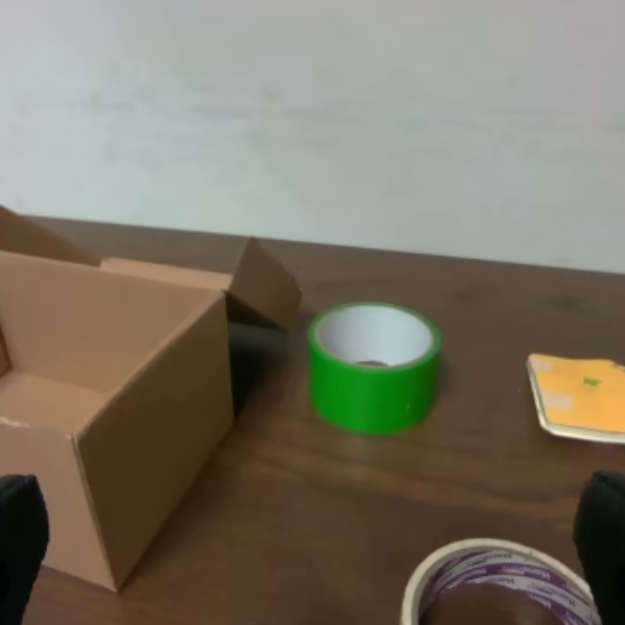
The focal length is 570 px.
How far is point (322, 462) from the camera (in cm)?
34.2
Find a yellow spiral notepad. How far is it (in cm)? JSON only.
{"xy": [601, 405], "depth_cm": 36.1}
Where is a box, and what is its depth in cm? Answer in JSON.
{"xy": [35, 361], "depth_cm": 40.9}
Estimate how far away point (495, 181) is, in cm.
55.7
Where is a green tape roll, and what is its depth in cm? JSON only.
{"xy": [374, 341], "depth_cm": 42.1}
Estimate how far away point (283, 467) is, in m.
0.34
